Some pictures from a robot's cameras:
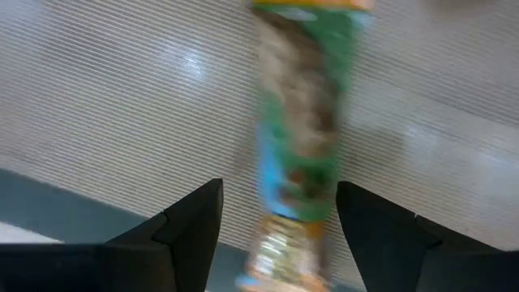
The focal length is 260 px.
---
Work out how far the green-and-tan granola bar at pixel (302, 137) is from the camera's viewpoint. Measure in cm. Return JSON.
{"result_cm": 10.3}

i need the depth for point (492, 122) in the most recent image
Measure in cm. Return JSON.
{"result_cm": 11.8}

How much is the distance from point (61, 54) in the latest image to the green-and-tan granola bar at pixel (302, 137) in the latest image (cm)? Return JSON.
{"result_cm": 11.6}

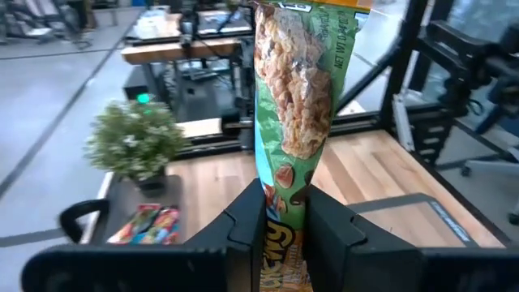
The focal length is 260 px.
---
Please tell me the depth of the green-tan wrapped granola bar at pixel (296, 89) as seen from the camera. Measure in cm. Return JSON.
{"result_cm": 8.2}

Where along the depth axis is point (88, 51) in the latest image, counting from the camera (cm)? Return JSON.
{"result_cm": 438.3}

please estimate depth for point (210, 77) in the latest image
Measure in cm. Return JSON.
{"result_cm": 313.0}

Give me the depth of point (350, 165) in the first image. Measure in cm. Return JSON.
{"result_cm": 12.4}

